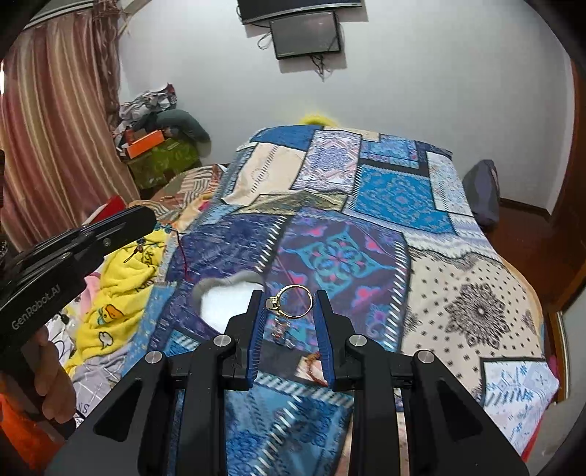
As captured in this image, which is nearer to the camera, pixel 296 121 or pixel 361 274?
pixel 361 274

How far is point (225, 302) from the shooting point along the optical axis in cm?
27.2

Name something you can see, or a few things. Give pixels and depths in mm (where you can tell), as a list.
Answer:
- orange bracelet (313, 366)
- patchwork quilt (403, 205): 501 mm
- yellow blanket (121, 278): 461 mm
- heart-shaped box (223, 302): 272 mm
- red thread (184, 256)
- gold ring (295, 302)

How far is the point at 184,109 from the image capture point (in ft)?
4.86

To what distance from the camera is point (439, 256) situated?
0.990 feet

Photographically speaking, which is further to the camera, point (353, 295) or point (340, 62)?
point (340, 62)

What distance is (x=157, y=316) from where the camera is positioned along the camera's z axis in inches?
11.78

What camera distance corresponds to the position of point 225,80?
1251 millimetres

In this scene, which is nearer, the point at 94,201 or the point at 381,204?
the point at 381,204

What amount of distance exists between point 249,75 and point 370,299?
5.076ft

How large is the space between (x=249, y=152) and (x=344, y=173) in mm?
309

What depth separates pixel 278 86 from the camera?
47.66 inches

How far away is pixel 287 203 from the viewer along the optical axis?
468 mm

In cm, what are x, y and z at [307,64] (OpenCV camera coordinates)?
(12.8, -107.9, 105.8)

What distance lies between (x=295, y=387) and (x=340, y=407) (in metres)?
0.05

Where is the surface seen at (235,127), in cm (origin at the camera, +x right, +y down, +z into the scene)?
(-37.8, -85.3, 150.8)

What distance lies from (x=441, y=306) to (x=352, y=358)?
0.818 ft

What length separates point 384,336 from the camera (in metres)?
0.24
